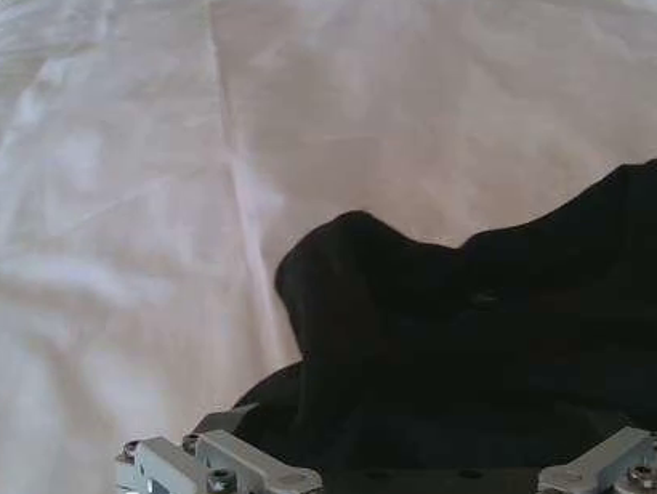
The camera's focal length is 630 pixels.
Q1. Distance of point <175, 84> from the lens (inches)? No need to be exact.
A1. Depth: 23 in.

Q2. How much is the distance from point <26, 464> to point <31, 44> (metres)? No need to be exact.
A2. Looks like 0.67 m.

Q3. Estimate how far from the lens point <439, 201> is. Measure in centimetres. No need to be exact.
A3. Approximately 38 cm.

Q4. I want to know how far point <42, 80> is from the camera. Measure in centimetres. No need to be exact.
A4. 69 cm, roughly.

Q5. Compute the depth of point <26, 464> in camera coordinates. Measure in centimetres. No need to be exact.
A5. Looks like 29 cm.

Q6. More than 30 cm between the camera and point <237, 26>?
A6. yes

